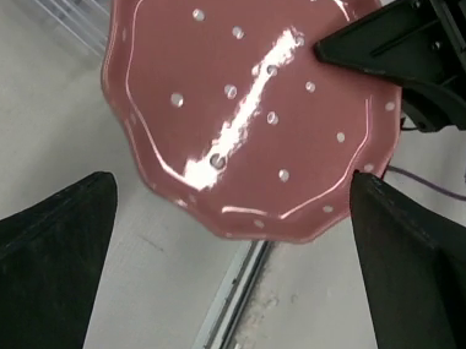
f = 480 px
Question: How far apart sideways are the gripper tips and the pink plate located at x=250, y=132, and in what direction? No need to be exact. Reply in plain English.
Answer: In the left-right direction, the pink plate located at x=250, y=132 is displaced from the claw by 6 mm right.

Question: Suppose you drive the end effector forward by 200 mm. Would you still come up short of the pink plate located at x=250, y=132?
Answer: no

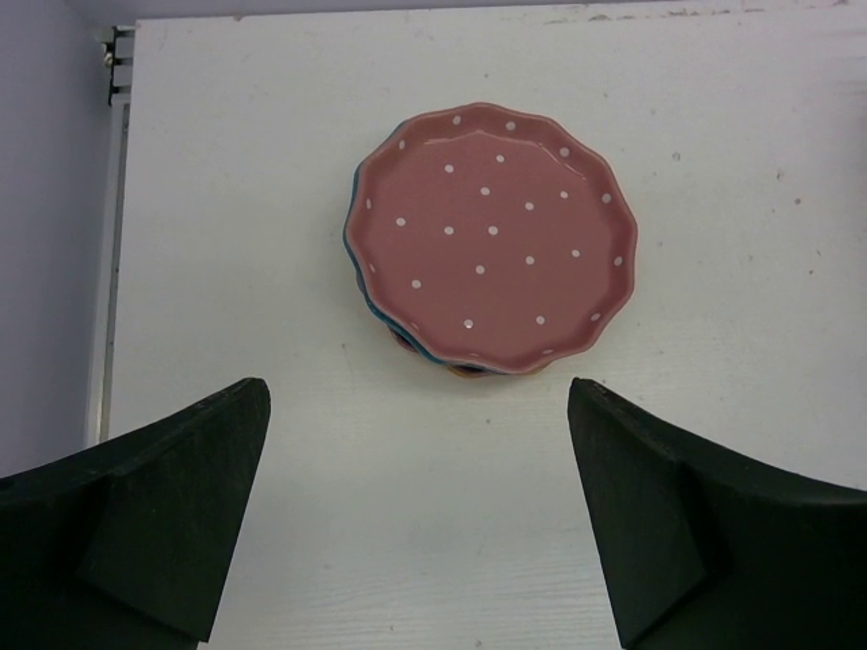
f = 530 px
Question: How far apart sideways are the gripper tips and the pink plate located at x=492, y=233, and in what direction? No need to be exact. Reply in plain English.
Answer: In the left-right direction, the pink plate located at x=492, y=233 is displaced from the claw by 43 mm right.

Question: Suppose you drive the end effector forward by 90 mm. Would you still come up short of the pink plate located at x=492, y=233?
Answer: yes

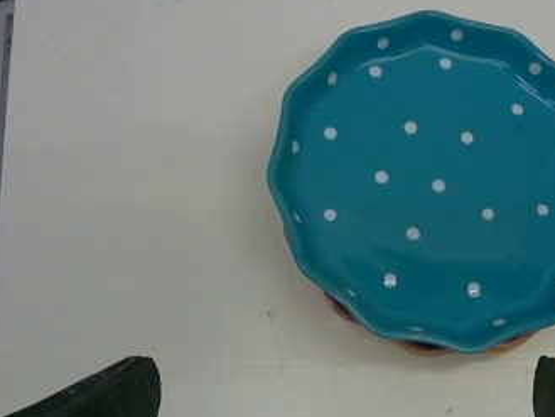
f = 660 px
Question: How far apart sideways are the gripper tips and the teal-blue plate located at x=444, y=167, and in what direction? No need to be exact. Reply in plain English.
Answer: In the left-right direction, the teal-blue plate located at x=444, y=167 is displaced from the claw by 48 mm right.

Question: Suppose you drive the end effector forward by 100 mm. Would you still come up short of the teal-blue plate located at x=444, y=167?
Answer: yes

